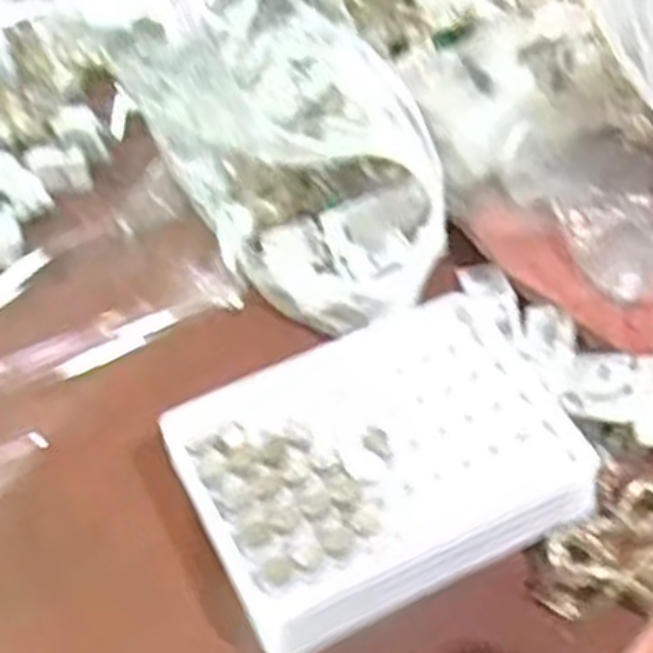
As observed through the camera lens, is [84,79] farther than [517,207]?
Yes

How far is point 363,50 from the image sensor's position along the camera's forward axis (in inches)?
19.07

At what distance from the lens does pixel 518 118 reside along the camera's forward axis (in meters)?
0.46

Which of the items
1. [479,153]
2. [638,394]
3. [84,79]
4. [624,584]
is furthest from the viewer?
[84,79]

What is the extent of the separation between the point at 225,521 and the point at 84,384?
0.12 metres

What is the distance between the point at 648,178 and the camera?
470 millimetres

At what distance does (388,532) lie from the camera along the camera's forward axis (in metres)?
0.37

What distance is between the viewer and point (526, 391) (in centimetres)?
41.1

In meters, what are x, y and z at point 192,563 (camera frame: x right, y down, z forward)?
(-0.050, 0.088, 0.405)

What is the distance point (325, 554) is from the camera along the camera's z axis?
0.36 m

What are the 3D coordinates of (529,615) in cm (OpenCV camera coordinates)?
(7.1, 10.1, 38.2)

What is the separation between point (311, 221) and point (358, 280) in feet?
0.12

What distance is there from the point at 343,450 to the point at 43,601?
0.12m

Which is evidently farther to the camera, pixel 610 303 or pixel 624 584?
pixel 610 303

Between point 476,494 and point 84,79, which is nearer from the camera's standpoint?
point 476,494

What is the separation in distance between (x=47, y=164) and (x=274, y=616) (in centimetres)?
27.7

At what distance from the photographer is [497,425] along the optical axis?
0.40m

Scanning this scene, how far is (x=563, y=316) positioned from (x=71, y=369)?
0.21 m

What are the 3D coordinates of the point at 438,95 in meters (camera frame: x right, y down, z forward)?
(0.049, -0.101, 0.486)

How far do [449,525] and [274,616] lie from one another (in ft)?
0.22

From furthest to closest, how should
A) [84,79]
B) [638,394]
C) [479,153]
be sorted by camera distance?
[84,79]
[479,153]
[638,394]

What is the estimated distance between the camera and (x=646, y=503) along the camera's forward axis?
397 millimetres

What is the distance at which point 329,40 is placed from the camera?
0.49m
